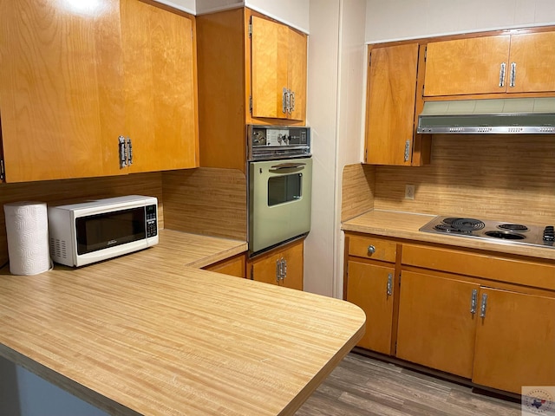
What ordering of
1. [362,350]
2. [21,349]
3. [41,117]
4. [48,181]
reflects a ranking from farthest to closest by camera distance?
1. [362,350]
2. [48,181]
3. [41,117]
4. [21,349]

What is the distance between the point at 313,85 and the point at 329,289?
4.36 feet

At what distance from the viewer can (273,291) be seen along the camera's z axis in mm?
1572

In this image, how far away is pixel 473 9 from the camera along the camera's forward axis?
8.21ft

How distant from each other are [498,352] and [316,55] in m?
2.07

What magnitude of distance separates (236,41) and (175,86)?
39 centimetres

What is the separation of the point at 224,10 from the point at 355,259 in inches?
67.0

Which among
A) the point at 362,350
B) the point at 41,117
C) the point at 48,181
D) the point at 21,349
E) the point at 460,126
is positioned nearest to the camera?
the point at 21,349

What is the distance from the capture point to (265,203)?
91.9 inches

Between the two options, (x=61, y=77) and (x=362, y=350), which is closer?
(x=61, y=77)

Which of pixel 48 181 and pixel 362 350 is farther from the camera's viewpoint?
pixel 362 350

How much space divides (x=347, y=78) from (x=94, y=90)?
1.54 meters

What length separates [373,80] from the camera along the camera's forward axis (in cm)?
286

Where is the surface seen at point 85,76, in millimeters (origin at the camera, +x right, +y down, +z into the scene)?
(-772, -528, 1697)

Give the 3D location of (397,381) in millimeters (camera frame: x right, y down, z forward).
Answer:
(748, 1083, 2631)

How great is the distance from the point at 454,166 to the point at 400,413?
1.66 metres

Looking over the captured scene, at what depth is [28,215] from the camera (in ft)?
5.54

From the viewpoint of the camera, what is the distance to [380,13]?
2.78 meters

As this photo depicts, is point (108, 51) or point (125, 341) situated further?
point (108, 51)

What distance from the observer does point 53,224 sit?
182cm

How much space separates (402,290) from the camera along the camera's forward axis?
8.77 ft

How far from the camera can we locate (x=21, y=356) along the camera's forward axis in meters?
1.15

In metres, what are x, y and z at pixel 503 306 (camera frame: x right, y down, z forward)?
(1.27, 0.55, 2.37)
